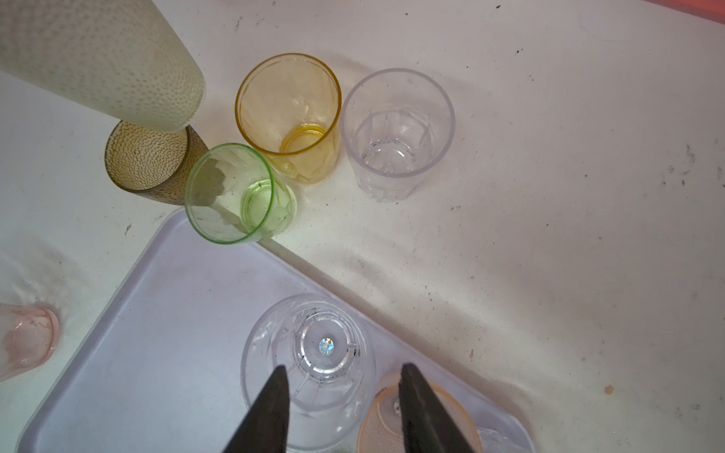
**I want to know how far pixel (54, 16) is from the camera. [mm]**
105 millimeters, roughly.

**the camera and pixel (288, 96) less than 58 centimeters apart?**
Yes

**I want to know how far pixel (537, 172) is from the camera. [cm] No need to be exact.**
The camera is 31 centimeters from pixel (537, 172).

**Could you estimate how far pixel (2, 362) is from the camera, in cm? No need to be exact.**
About 23 centimeters.

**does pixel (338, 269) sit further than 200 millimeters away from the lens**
Yes

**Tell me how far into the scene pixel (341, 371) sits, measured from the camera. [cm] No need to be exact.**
Close to 26 centimeters.

